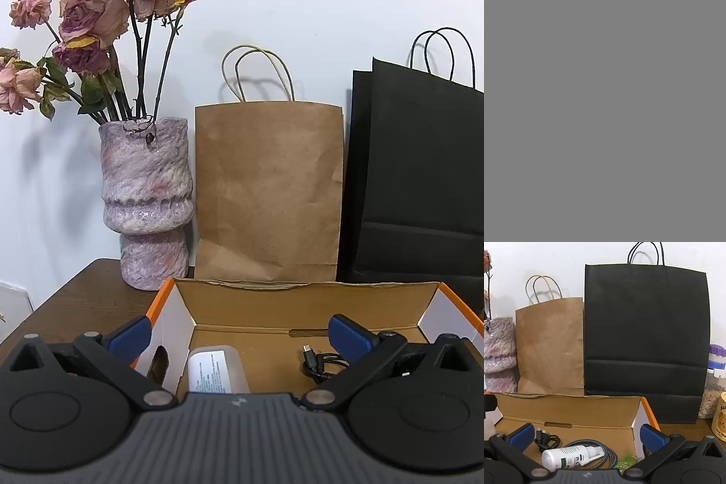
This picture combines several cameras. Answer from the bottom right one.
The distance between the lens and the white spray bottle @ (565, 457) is 6.4 inches.
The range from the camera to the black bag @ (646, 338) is 11.7 inches.
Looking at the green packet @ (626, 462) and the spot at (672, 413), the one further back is the spot at (672, 413).
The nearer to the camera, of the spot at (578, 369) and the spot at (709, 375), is the spot at (709, 375).
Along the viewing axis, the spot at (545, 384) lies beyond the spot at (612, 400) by 3.9 inches.
